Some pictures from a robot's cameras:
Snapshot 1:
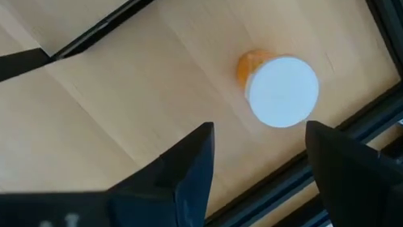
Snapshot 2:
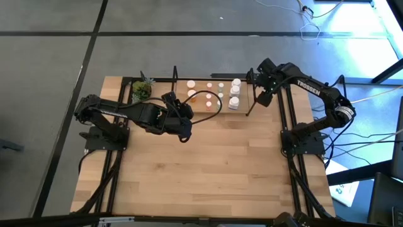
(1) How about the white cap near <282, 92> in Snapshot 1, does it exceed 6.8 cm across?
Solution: No
